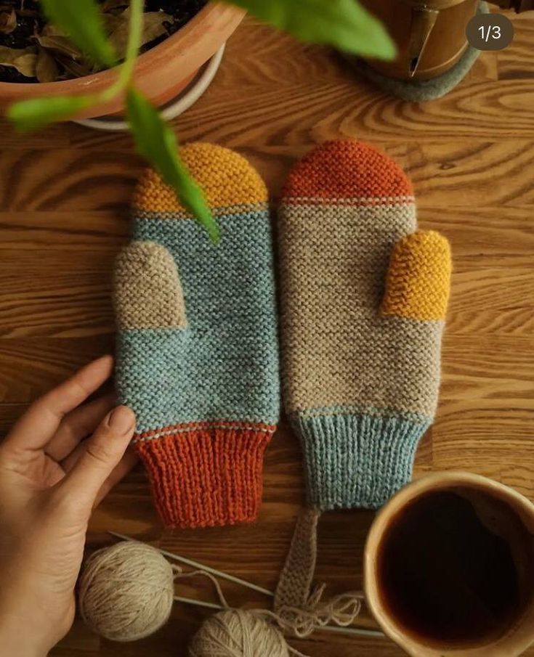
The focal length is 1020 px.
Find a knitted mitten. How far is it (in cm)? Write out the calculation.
Position in the image: (199, 340)
Endpoints: (199, 146), (202, 523)
Size in pixels = √((202 − 199)² + (523 − 146)²) = 377 px
Actual size ≈ 26.4 cm
Depth = focal length × actual size ÷ size in pixels = 1020 × 26.4 ÷ 377 = 71.4 cm
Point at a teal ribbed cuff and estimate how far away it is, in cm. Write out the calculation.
Position in the image: (357, 457)
Endpoints: (306, 466), (416, 447)
Size in pixels = √((416 − 306)² + (466 − 447)²) = 112 px
Actual size ≈ 7.8 cm
Depth = focal length × actual size ÷ size in pixels = 1020 × 7.8 ÷ 112 = 71.0 cm
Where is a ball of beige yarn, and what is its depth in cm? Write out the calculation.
Position in the image: (126, 591)
Endpoints: (99, 634), (152, 547)
Size in pixels = √((152 − 99)² + (634 − 547)²) = 102 px
Actual size ≈ 6.7 cm
Depth = focal length × actual size ÷ size in pixels = 1020 × 6.7 ÷ 102 = 67.0 cm
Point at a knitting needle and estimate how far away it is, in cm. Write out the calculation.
Position in the image: (318, 627)
Endpoints: (174, 598), (382, 636)
Size in pixels = √((382 − 174)² + (636 − 598)²) = 211 px
Actual size ≈ 14.6 cm
Depth = focal length × actual size ÷ size in pixels = 1020 × 14.6 ÷ 211 = 70.6 cm
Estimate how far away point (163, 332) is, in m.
0.711
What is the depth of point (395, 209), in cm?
71.5
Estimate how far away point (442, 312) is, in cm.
70.7
